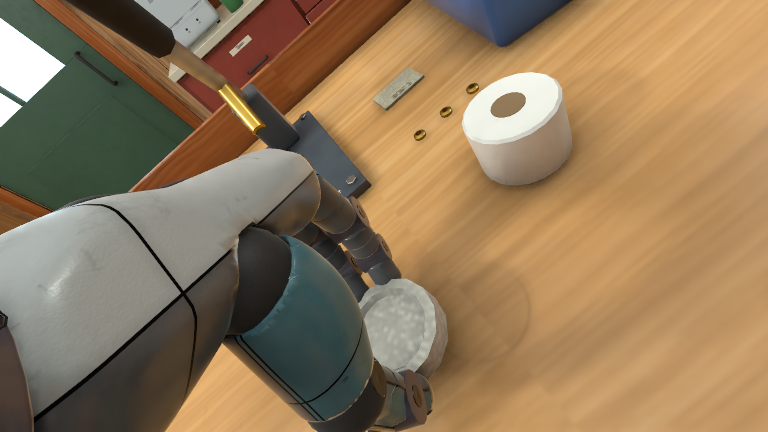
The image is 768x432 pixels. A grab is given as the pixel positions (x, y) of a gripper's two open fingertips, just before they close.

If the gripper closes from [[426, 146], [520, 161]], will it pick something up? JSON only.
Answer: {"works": false, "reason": "finger_hits_object"}

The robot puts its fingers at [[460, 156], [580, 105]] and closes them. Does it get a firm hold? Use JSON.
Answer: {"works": true}

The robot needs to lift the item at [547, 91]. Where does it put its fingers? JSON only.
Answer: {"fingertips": [[462, 158], [583, 111]]}

